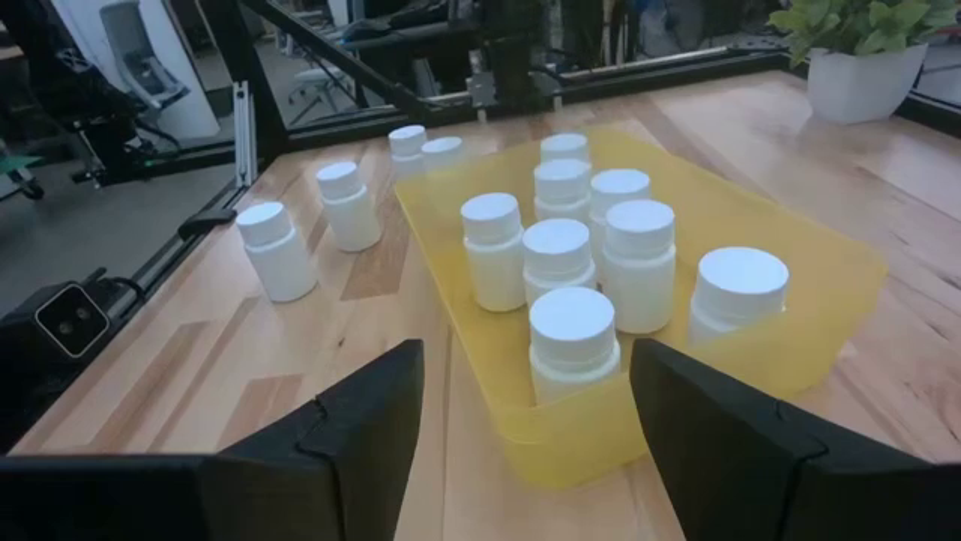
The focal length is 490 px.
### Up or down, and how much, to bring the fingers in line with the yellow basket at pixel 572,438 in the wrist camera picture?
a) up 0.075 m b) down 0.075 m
b) down 0.075 m

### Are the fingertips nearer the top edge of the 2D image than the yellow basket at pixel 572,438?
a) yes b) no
a) yes

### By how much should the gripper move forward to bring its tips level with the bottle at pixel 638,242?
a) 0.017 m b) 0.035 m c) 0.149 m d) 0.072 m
c) 0.149 m

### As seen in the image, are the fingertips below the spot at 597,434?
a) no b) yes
a) no

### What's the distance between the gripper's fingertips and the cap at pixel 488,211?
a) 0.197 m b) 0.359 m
a) 0.197 m

